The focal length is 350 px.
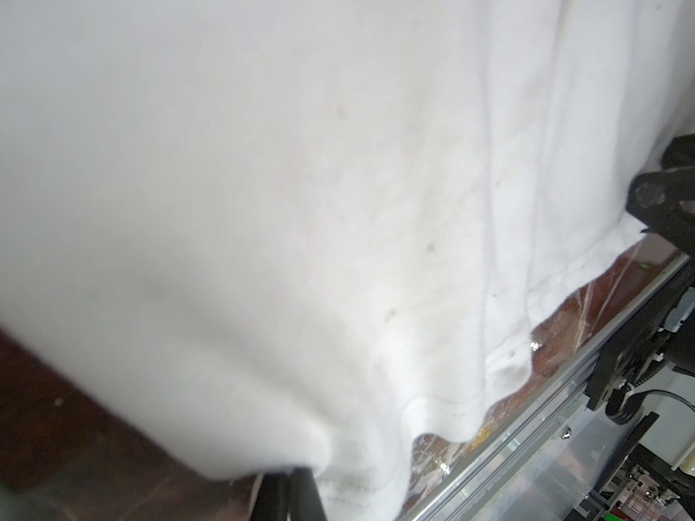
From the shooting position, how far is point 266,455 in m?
0.08

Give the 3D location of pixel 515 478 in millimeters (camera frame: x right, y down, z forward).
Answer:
(119, 149, 271)

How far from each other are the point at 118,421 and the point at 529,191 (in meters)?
0.10

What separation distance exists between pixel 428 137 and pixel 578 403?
29.7 cm

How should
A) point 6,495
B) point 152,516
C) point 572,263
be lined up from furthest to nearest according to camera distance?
point 572,263 → point 152,516 → point 6,495

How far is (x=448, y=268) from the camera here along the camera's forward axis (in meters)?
0.08

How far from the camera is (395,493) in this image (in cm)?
11.4

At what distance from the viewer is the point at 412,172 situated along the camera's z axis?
2.59 inches

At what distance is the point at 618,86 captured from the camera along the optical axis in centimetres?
10.9

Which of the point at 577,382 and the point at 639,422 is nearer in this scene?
the point at 577,382

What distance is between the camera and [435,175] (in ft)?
0.23

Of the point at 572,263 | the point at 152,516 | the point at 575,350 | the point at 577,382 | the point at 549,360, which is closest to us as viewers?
the point at 152,516

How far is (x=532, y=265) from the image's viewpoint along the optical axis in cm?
12.6

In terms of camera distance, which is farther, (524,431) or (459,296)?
(524,431)

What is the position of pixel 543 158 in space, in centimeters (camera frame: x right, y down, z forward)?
(4.8, -2.4, 9.9)

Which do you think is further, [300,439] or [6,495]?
[300,439]

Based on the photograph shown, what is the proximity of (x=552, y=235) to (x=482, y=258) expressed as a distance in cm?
5.6

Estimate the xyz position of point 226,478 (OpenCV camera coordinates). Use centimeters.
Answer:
(-3.0, 5.0, 8.0)

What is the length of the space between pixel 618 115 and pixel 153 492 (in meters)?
0.15

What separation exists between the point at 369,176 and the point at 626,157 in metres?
0.13

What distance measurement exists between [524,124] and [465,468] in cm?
16.9

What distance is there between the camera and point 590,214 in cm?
14.2

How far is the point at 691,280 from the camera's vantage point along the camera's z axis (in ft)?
0.98
